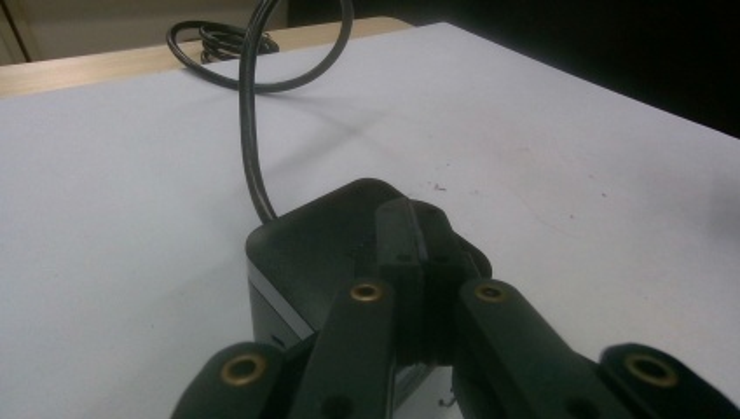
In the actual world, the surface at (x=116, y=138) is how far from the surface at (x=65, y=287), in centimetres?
It comes to 10.6 cm.
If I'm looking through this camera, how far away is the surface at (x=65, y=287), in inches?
It's about 6.0 in away.
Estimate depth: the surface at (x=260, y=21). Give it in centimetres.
Approximately 17.6 cm.
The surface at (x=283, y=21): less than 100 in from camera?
Yes.
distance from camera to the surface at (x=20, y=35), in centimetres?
That's 106.1 cm.
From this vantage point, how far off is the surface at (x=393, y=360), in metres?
About 0.063 m.
